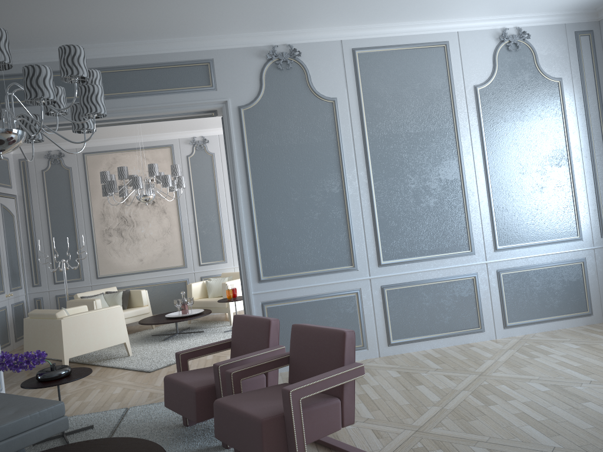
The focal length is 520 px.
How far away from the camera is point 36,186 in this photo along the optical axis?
295 inches

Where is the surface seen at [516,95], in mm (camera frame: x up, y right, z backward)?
(1061, 1868, -4545)

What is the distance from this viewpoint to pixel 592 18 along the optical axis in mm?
4648

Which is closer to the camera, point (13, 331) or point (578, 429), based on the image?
point (578, 429)

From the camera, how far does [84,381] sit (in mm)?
4682

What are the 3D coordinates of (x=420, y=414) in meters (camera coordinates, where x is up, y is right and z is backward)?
(-1.14, 0.68, -3.00)

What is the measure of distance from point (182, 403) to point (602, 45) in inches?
180

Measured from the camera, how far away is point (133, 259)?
762 cm

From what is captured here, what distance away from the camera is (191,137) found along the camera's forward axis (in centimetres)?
778

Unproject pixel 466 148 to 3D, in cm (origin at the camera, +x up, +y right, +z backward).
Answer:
(59, 141, -447)

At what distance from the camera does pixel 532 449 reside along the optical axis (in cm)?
243

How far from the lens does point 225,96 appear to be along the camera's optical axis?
4.23m

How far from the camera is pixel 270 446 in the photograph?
222 cm

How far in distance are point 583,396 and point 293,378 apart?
1.66 meters

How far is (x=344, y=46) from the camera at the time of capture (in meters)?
4.37

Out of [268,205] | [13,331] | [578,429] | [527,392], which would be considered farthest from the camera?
[13,331]

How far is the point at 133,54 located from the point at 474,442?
361cm

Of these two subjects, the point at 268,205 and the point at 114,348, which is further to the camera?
the point at 114,348

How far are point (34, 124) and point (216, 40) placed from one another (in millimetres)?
1841

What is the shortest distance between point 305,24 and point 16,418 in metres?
3.31

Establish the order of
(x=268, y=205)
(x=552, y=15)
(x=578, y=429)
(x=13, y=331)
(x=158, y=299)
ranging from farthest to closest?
(x=158, y=299) → (x=13, y=331) → (x=552, y=15) → (x=268, y=205) → (x=578, y=429)

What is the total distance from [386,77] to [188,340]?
3.62 metres

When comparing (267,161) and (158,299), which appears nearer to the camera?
(267,161)
